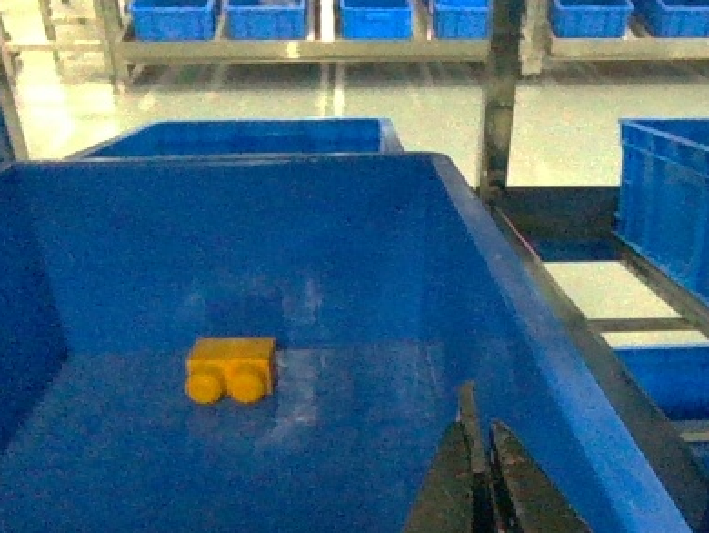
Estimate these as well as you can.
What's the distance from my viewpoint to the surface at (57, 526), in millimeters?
451 mm
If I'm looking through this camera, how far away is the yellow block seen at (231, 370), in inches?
22.2 in
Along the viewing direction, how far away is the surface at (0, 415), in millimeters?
526 mm
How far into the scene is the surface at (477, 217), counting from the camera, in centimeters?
43.9 cm
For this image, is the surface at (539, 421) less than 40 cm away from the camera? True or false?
true
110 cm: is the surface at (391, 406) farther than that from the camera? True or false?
false
